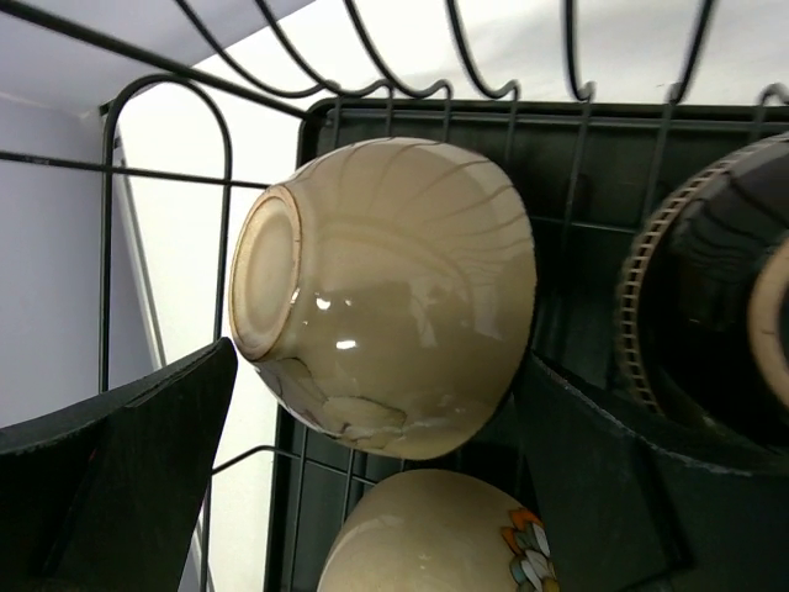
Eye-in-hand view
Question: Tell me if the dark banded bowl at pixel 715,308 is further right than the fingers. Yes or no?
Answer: yes

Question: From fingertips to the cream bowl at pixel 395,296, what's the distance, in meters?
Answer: The gap is 0.039 meters.

